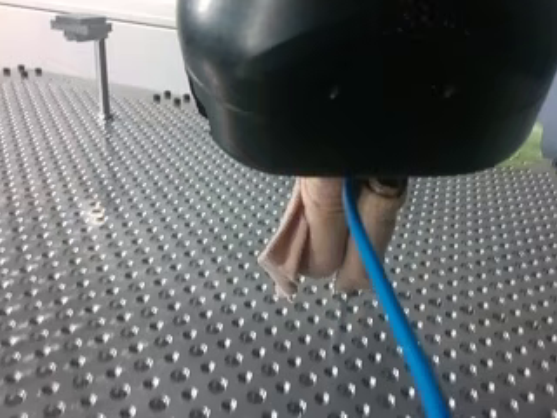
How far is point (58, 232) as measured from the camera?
38.7 centimetres

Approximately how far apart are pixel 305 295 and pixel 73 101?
49.2cm

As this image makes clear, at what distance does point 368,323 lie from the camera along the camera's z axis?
0.32m

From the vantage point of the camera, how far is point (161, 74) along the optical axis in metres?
1.22

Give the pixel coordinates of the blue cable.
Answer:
[399, 326]

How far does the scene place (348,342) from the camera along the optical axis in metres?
0.30

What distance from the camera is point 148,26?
1.20 meters

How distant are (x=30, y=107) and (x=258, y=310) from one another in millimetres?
478

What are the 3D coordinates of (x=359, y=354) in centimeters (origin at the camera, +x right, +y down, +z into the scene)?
(4.5, 8.0, 28.7)

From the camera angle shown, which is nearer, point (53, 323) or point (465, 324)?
point (53, 323)

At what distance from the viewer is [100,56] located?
24.04 inches

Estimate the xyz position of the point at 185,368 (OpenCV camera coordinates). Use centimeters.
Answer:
(-4.7, 8.1, 27.0)

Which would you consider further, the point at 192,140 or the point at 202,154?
the point at 192,140

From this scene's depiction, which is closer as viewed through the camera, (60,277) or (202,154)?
(60,277)

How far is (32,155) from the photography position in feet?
1.69

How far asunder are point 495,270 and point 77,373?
28.8cm

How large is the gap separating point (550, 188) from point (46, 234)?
19.17 inches

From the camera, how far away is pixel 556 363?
0.29 metres
